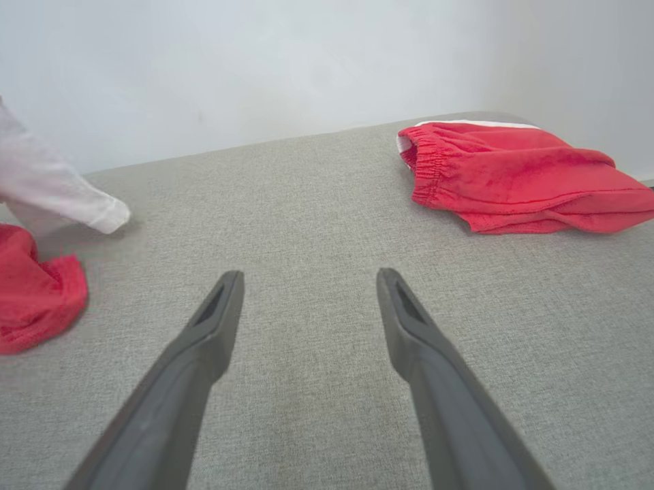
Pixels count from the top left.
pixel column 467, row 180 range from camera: 24 cm
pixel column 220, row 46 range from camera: 53 cm
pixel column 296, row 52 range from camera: 54 cm
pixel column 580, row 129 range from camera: 66 cm
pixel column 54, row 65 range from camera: 51 cm
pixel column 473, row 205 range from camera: 25 cm
